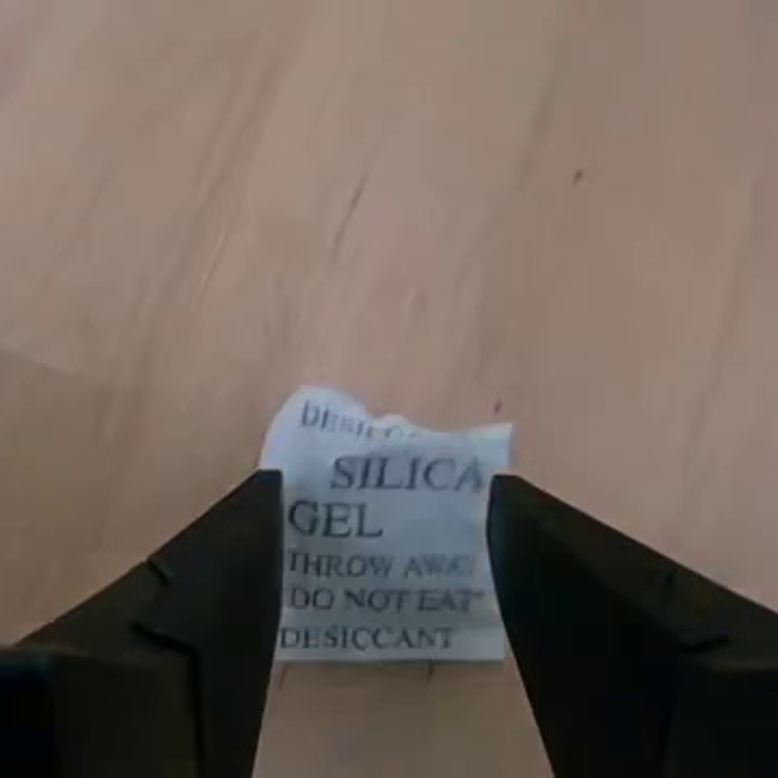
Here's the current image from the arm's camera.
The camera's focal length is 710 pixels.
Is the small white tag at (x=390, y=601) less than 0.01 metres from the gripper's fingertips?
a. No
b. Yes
a
